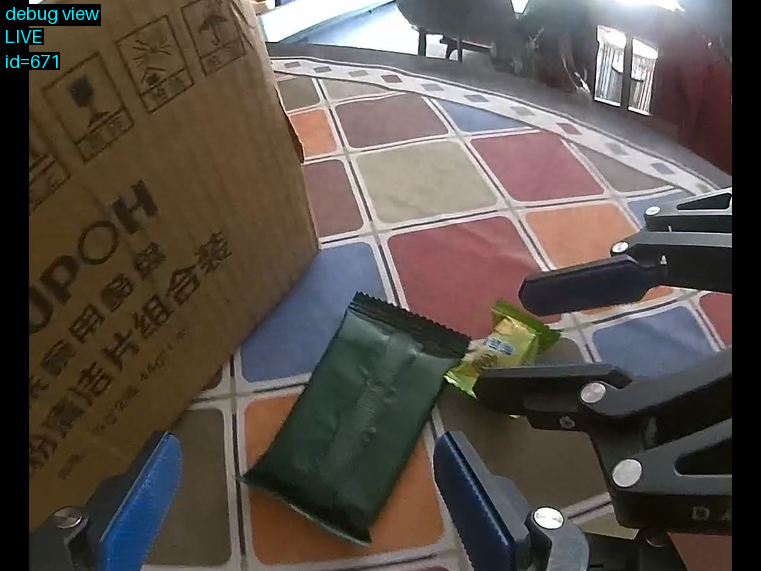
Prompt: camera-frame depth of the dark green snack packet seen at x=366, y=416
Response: I'd say 14 centimetres.

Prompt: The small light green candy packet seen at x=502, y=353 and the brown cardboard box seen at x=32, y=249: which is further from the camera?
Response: It's the small light green candy packet.

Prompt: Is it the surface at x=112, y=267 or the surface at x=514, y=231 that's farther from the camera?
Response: The surface at x=514, y=231 is the farther one.

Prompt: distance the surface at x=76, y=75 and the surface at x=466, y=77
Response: My estimate is 31 centimetres.

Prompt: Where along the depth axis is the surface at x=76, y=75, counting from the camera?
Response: Estimated at 6 centimetres.

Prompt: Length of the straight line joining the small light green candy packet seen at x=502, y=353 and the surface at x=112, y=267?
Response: Approximately 13 centimetres.

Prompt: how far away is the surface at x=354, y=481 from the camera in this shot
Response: That's 12 centimetres.

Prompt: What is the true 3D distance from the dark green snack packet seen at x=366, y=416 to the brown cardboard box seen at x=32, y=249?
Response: I'd say 12 centimetres.

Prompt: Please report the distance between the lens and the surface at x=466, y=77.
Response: Roughly 31 centimetres.

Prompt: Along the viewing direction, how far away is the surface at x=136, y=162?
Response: The depth is 9 centimetres.

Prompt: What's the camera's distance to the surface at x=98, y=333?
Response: 10 centimetres, roughly.

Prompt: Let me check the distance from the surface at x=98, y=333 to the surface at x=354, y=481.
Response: It's about 9 centimetres.

